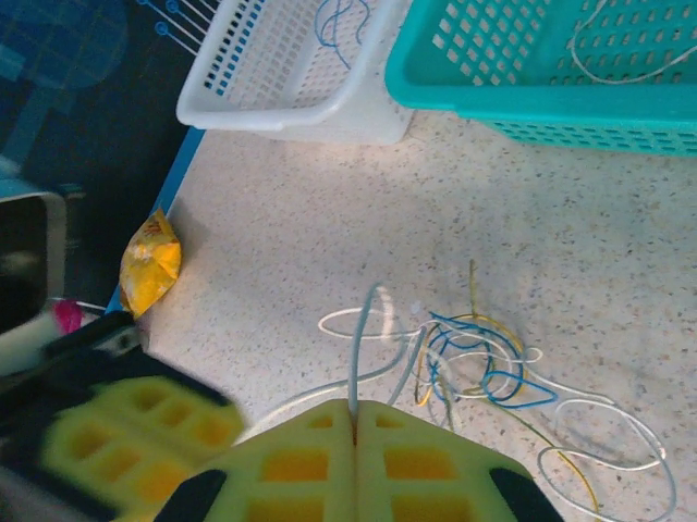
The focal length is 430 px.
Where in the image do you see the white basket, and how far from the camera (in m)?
(305,115), 0.287 m

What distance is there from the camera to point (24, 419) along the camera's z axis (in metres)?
0.118

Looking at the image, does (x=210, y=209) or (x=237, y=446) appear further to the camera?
(x=210, y=209)

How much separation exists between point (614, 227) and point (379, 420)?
0.227m

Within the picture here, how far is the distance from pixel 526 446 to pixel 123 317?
219 millimetres

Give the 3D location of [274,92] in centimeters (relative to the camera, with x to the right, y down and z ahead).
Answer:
(-8.6, -19.7, 48.5)

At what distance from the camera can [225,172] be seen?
0.547 metres

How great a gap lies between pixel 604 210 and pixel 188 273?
0.449 meters

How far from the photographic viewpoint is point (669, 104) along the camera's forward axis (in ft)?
0.490

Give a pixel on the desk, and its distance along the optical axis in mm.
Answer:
[327, 218], 400 mm

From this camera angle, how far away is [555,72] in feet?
0.957

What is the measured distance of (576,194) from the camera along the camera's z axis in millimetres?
264

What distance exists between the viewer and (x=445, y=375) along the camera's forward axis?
28.1 cm

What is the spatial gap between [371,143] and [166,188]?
43.2cm

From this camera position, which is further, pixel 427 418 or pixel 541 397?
pixel 427 418

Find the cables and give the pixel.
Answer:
(485, 376)

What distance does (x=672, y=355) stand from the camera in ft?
0.692

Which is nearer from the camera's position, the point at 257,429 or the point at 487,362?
the point at 487,362

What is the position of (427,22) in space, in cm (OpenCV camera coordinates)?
(4.5, -14.3, 24.8)

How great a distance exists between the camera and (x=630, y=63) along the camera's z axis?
263 millimetres
